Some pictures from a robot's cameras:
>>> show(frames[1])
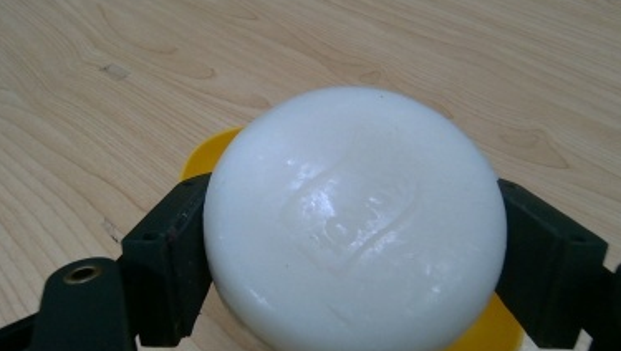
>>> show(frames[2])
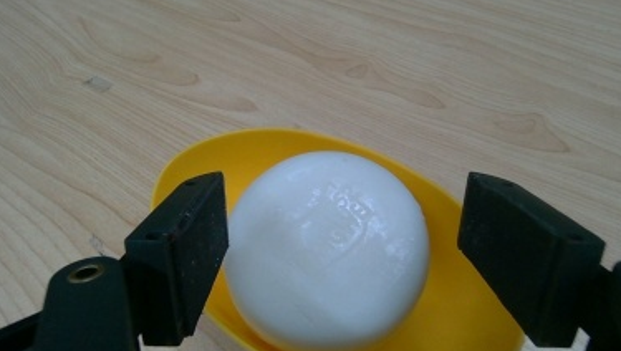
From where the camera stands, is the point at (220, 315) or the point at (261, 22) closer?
point at (220, 315)
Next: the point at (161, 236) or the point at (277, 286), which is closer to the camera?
point at (161, 236)
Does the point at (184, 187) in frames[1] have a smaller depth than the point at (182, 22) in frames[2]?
Yes.
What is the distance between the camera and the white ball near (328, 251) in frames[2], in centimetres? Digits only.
10.5
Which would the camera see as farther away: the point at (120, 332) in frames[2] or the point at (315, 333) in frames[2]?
point at (315, 333) in frames[2]
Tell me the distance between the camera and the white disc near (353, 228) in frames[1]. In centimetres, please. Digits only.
7.1
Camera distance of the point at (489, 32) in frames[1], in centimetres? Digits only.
25.7
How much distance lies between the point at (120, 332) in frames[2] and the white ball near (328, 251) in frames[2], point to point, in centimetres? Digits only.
6.3
